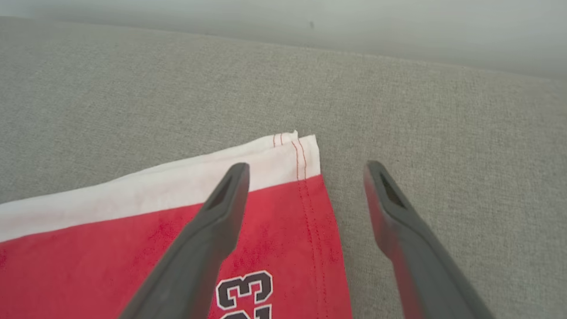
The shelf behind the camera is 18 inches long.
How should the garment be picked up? Pinch a corner and lift gently.
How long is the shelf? The shelf is 18 inches long.
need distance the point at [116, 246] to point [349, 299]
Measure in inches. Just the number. 6.0
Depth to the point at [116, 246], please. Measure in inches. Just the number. 7.7
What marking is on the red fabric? White digits with dark outlines, including a 3.
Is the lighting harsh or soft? The lighting is soft and fairly even, with no harsh shadows.
